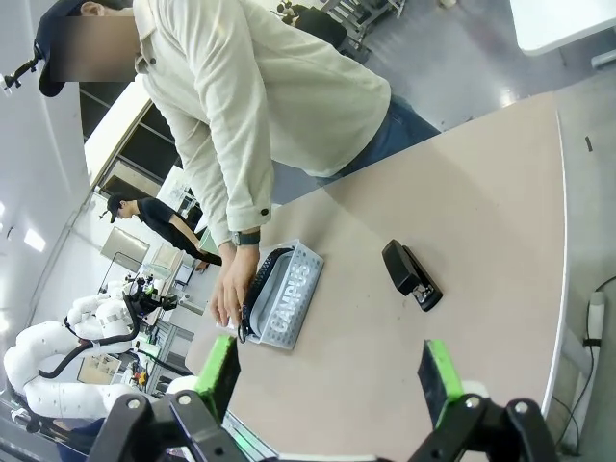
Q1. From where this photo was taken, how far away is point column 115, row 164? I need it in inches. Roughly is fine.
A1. Roughly 239 in.

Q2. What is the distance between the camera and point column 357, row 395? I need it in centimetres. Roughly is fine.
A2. Somewhere near 45 cm.

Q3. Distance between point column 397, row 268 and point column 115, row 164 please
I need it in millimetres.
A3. Around 7027 mm.

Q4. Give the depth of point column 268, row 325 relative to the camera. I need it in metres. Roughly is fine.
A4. 0.62 m.

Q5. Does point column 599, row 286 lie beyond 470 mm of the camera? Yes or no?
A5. yes

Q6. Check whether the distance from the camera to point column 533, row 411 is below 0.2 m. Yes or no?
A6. yes

